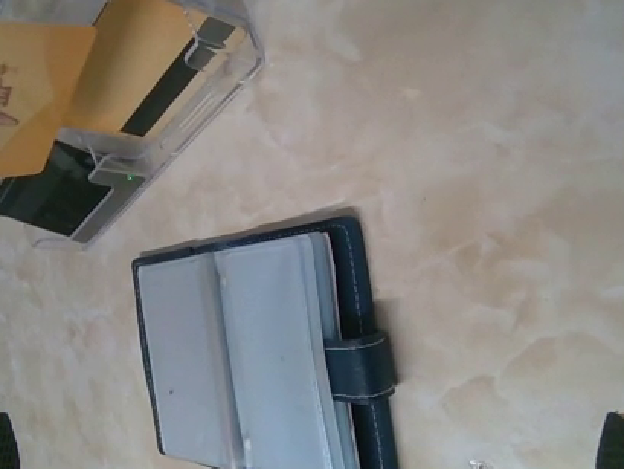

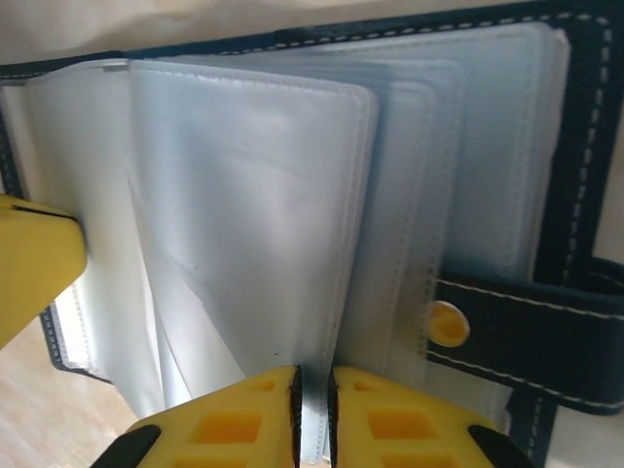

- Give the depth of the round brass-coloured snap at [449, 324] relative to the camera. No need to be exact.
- 7 centimetres from the camera.
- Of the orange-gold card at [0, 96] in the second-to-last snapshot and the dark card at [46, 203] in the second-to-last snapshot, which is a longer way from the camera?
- The dark card sits farther back.
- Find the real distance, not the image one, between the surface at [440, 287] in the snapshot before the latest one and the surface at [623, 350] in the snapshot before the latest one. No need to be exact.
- ~6 centimetres
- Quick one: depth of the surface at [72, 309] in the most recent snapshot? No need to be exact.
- 13 centimetres.
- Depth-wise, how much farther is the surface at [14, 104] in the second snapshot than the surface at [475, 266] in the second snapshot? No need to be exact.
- It's 4 centimetres deeper.
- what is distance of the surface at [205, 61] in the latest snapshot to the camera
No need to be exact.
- 8 centimetres, roughly.
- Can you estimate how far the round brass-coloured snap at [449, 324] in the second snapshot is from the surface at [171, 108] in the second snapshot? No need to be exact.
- Close to 7 centimetres.
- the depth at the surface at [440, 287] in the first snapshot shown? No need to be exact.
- 19 centimetres or so.
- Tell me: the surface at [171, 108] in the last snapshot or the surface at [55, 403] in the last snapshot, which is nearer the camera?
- The surface at [171, 108] in the last snapshot is nearer.
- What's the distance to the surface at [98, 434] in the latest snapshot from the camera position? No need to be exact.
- It's roughly 16 centimetres from the lens.
